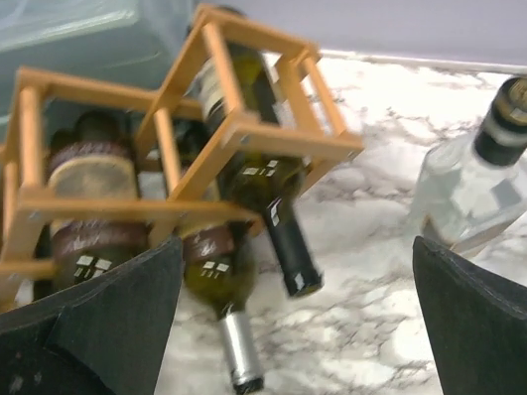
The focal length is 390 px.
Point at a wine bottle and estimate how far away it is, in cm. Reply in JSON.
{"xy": [221, 272], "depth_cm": 36.0}
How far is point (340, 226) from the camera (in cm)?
47.4
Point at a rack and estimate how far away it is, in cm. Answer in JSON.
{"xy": [27, 205], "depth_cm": 25.6}
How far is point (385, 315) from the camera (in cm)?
42.7
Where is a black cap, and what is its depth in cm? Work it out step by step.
Pixel: (243, 389)
Opposite edges: (234, 391), (263, 383)
Apparent size = √((263 - 234)² + (391 - 383)²) = 30 px
Actual size ≈ 2.6 cm
Distance from the camera = focal length × actual size / apparent size = 390 × 2.6 / 30 = 33.8 cm
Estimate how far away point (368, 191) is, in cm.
48.9
